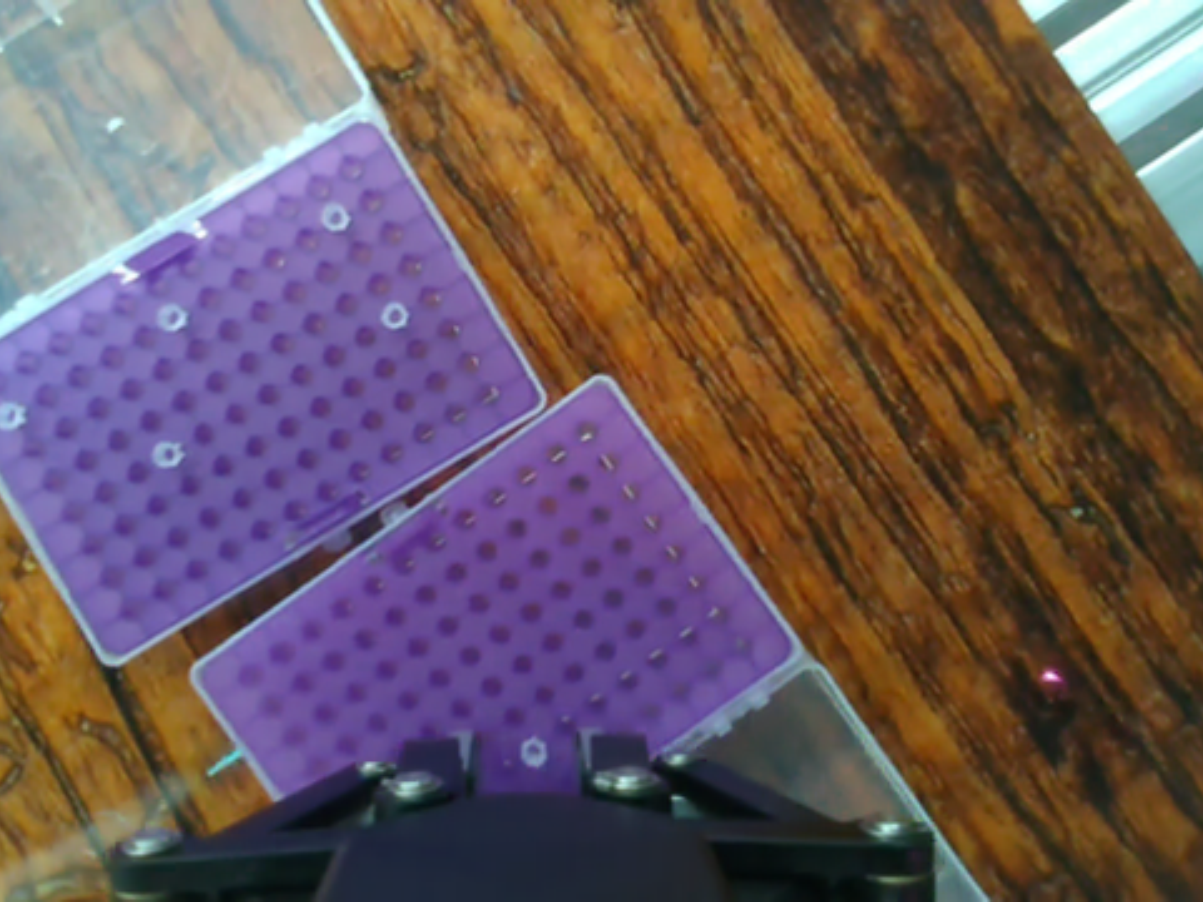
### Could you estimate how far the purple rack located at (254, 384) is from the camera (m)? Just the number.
0.266

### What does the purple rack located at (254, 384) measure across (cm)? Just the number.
8.0

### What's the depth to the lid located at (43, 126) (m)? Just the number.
0.311

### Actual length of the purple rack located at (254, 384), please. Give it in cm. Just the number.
12.1

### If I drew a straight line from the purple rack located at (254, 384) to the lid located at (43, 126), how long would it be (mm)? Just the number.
109

